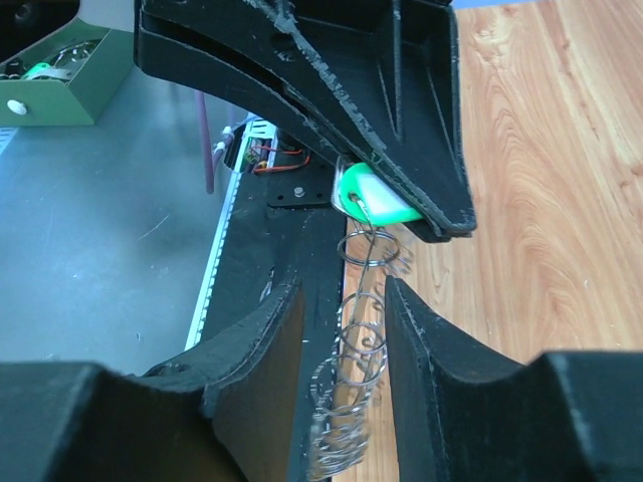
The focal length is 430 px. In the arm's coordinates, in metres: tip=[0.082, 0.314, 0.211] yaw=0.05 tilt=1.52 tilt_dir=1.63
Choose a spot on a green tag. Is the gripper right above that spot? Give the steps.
Green tag: at (389, 211)
Going straight down, the gripper lands at: (371, 430)
Offset right in the picture ≈ 0.022 m
Offset up in the picture ≈ 0.019 m
Picture right, in the arm's axes = (cos(yaw), sin(yaw)) = (cos(0.05), sin(0.05)) = (0.999, 0.050)
Picture up, in the arm's axes = (-sin(yaw), cos(yaw)) = (-0.050, 0.999)
Move = offset right · picture right + offset up · picture up = 0.022 · (0.999, 0.050) + 0.019 · (-0.050, 0.999) = (0.021, 0.020) m
New position = tip + move = (0.082, 0.314) + (0.021, 0.020) = (0.103, 0.334) m
Distance to move = √(0.021² + 0.020²) = 0.029 m
Lined up (within 0.02 m)? 0.029 ≥ 0.02, so no
